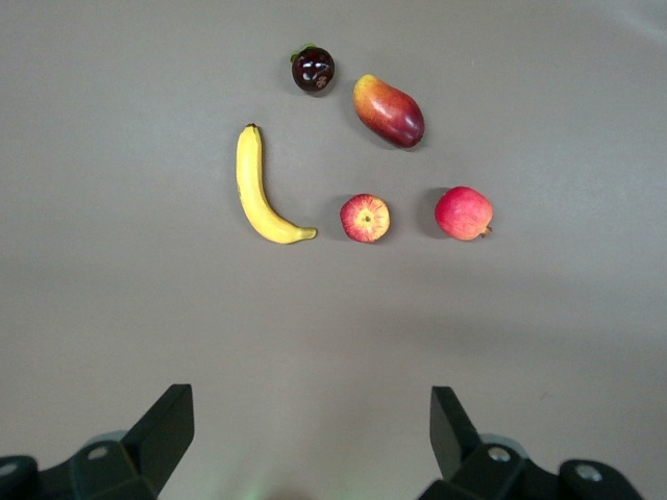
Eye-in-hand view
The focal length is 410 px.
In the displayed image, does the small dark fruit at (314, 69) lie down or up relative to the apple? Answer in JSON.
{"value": "up"}
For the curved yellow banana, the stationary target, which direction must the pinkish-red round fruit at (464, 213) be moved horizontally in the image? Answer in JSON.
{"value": "left"}
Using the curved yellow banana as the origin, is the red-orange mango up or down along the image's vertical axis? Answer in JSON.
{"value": "up"}
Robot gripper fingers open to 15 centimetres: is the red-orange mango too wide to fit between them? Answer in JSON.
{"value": false}
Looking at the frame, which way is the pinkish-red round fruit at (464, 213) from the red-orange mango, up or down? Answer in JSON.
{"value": "down"}
